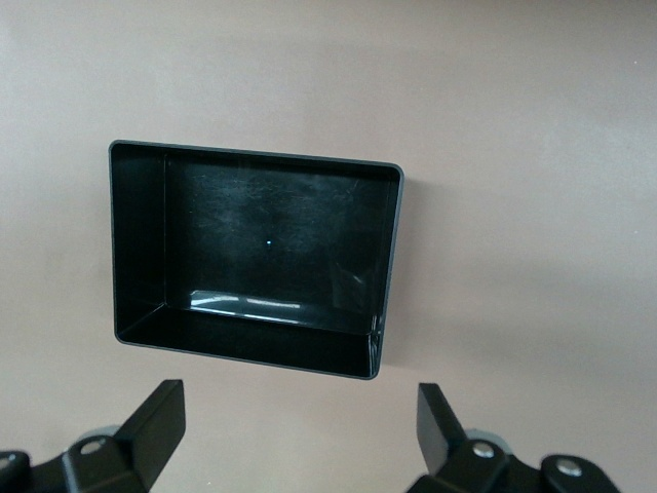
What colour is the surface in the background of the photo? Light beige
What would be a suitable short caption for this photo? Empty black container before a robot gripper
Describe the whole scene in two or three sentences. An empty black rectangular container with an open top sits on a plain, light beige surface. Two dark gripper fingers reach in from the bottom corners of the view. Light reflects off the shiny inside of the container, and a soft shadow falls to its right.
What depth would a depth sensor at the camera report for pixel (246, 450)? Round it. Approx. 0.60 m.
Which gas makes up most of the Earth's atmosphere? Nitrogen
Using depth, how far is pixel (448, 353) from the black box near (258, 156)? Round it. Approx. 0.35 m.
Can you tell how far the black box near (258, 156) is from the camera? Round it. Approx. 0.47 m.
